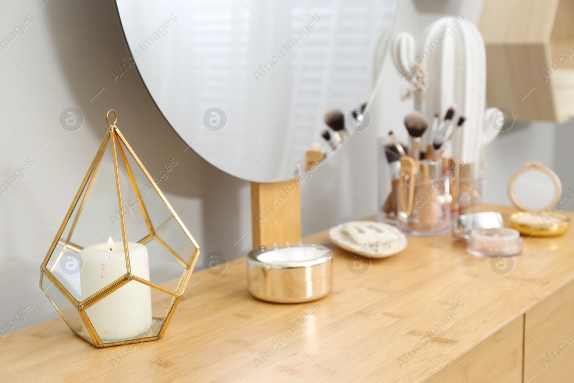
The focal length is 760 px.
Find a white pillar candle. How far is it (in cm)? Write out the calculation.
Position in the image: (122, 300)
Endpoints: (109, 237), (126, 338)
Apparent span = sqrt((126 - 109)**2 + (338 - 237)**2) = 102 px
True span ~ 9.4 cm
Distance from the camera = focal length * true span / apparent span = 760 * 9.4 / 102 = 70.0 cm
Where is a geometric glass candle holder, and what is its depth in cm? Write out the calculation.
Position in the image: (119, 252)
Endpoints: (115, 113), (115, 344)
Apparent span = 344 - 113 = 231 px
True span ~ 21.7 cm
Distance from the camera = focal length * true span / apparent span = 760 * 21.7 / 231 = 71.4 cm
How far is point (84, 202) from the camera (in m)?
0.718
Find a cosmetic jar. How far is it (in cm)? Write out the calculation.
Position in the image: (290, 272)
Endpoints: (248, 274), (332, 271)
Apparent span = sqrt((332 - 248)**2 + (274 - 271)**2) = 84 px
True span ~ 8.7 cm
Distance from the camera = focal length * true span / apparent span = 760 * 8.7 / 84 = 78.7 cm
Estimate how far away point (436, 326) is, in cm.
73.8
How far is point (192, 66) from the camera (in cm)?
82.3
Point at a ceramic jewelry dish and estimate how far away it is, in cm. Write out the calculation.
Position in the image: (368, 238)
Endpoints: (329, 233), (406, 243)
Apparent span = sqrt((406 - 329)**2 + (243 - 233)**2) = 78 px
True span ~ 9.6 cm
Distance from the camera = focal length * true span / apparent span = 760 * 9.6 / 78 = 93.5 cm
